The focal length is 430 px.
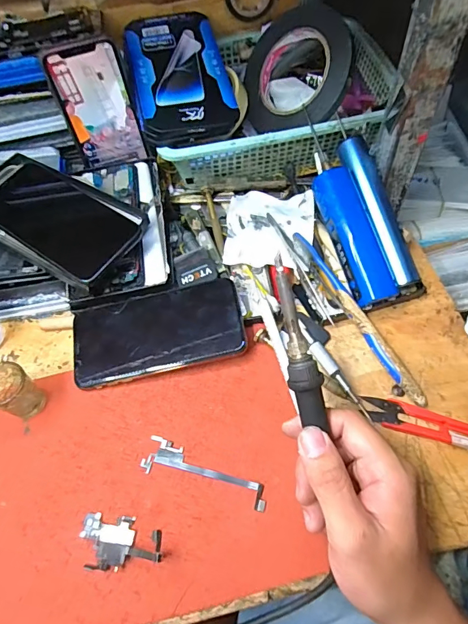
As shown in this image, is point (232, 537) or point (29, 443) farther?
point (29, 443)

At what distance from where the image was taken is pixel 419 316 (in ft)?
1.291

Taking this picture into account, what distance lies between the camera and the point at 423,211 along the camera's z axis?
1.815 feet

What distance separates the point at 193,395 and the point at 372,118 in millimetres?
319

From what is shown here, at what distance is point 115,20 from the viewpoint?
1.522 feet

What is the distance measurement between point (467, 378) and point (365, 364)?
3.28 inches

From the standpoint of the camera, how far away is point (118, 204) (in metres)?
0.432

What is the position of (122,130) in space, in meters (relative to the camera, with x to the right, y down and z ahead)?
(-0.122, -0.198, 0.465)

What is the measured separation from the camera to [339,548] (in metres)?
0.236

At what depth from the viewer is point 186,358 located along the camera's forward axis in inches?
14.74

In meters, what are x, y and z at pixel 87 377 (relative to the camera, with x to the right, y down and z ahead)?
(-0.127, 0.057, 0.373)

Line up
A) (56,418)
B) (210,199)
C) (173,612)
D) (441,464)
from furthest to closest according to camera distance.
1. (210,199)
2. (56,418)
3. (441,464)
4. (173,612)

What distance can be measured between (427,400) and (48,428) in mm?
317

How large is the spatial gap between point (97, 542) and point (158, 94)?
0.402 meters

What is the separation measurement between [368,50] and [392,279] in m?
0.307

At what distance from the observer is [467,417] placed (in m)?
0.344

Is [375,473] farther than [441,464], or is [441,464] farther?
[441,464]

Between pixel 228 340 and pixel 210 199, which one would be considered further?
pixel 210 199

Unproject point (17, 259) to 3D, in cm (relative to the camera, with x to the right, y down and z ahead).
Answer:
(-21.3, -5.1, 42.0)

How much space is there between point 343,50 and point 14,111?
341mm

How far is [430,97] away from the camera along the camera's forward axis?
13.20 inches

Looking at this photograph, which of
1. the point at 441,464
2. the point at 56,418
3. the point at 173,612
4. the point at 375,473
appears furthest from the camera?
the point at 56,418

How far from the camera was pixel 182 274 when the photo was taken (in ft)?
1.370
